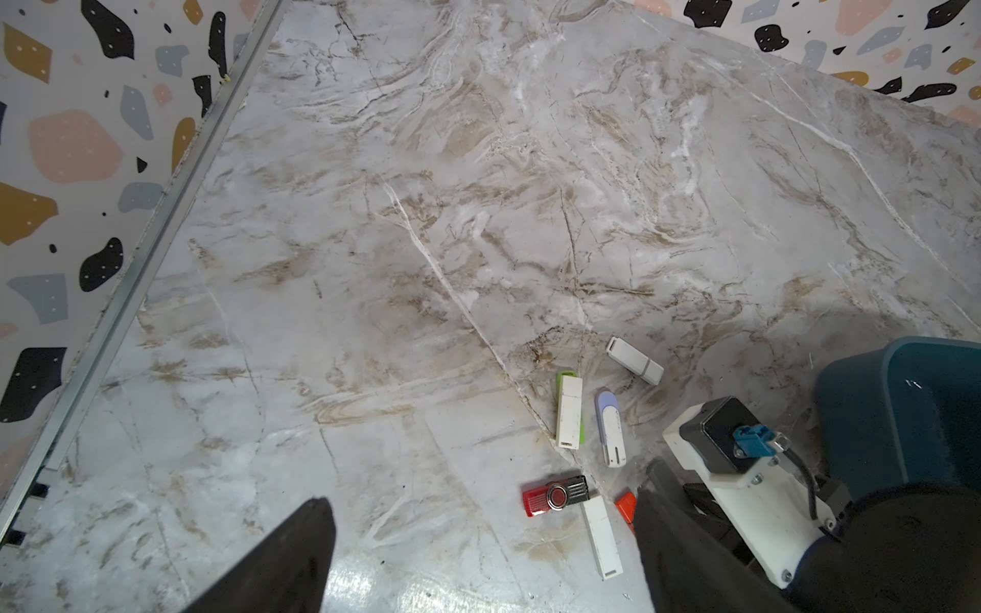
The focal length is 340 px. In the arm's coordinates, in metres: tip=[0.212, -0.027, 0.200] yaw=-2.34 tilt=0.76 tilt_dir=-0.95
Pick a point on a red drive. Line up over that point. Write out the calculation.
Red drive: at (553, 496)
Where the gripper would land: (446, 454)
Gap right in the picture ≈ 0.086 m
Gap up in the picture ≈ -0.030 m
Picture right, in the arm's axes = (cos(yaw), sin(yaw)) = (cos(-2.34), sin(-2.34)) = (-0.696, -0.718)
Picture up, in the arm's axes = (-sin(yaw), cos(yaw)) = (0.718, -0.696)
Move = gap right × picture right + gap up × picture up = 0.086 × (-0.696, -0.718) + (-0.030) × (0.718, -0.696) = (-0.081, -0.041) m
New position = tip + move = (0.212, -0.027) + (-0.081, -0.041) = (0.131, -0.068) m
Length of the move = √((-0.081)² + (-0.041)²) = 0.091 m
Already lined up (within 0.02 m)? 0.091 ≥ 0.02, so no
